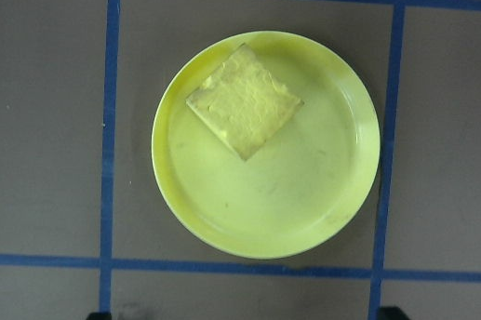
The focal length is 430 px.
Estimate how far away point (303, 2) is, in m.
0.35
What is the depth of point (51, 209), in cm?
36.1
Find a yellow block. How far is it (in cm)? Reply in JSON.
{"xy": [243, 101], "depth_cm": 33.2}
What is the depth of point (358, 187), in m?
0.35
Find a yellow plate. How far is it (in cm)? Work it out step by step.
Position in the image: (300, 193)
Opposite edges: (266, 31), (266, 259)
Apparent size = 259 − 31 = 228 px
Physical size ≈ 18.4 cm
Distance from the camera = focal length × physical size ÷ apparent size = 430 × 18.4 ÷ 228 = 34.7 cm
